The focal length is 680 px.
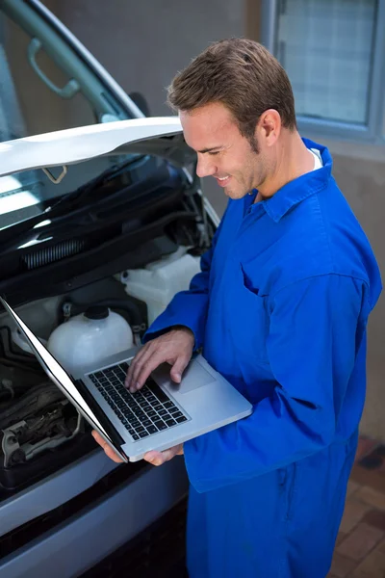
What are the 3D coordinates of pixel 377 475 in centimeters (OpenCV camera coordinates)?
(76, 77, 282)

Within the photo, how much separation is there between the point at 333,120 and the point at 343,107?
76 millimetres

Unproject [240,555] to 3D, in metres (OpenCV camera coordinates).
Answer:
(0.12, 0.69, 1.77)

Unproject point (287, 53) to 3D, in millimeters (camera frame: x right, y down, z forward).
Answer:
(461, -1144, 3322)

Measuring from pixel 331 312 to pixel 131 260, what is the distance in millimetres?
858

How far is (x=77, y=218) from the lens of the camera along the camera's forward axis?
201cm

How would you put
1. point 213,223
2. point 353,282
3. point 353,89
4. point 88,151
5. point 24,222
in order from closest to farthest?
point 353,282 < point 88,151 < point 24,222 < point 213,223 < point 353,89

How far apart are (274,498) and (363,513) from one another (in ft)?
3.66

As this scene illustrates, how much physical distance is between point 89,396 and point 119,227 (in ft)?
1.96

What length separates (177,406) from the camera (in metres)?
1.58

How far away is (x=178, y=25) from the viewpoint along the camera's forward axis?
139 inches

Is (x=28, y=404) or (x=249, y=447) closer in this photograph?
(x=249, y=447)

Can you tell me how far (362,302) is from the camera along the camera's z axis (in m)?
1.42

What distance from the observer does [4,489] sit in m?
1.63

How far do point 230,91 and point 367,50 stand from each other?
2.01 metres

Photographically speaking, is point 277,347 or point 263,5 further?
point 263,5

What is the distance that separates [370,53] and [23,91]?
1.59 metres

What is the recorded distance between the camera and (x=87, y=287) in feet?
6.66

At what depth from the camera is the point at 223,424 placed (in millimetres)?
1487

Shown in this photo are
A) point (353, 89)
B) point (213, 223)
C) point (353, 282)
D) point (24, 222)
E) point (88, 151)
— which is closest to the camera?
point (353, 282)

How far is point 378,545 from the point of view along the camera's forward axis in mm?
2445

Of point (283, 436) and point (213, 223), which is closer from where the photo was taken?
point (283, 436)

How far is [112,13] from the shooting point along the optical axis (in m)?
3.81
